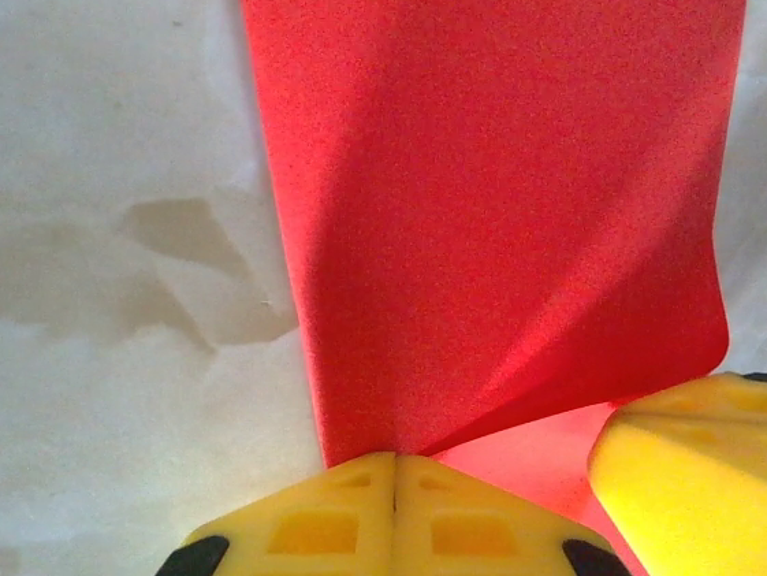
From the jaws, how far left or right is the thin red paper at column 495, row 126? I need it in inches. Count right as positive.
0.6
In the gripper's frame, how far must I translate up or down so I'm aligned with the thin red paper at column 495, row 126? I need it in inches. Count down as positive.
-2.3
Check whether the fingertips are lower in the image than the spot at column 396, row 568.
no
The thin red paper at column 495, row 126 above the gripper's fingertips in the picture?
yes
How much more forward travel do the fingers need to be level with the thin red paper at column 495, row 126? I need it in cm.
1.5
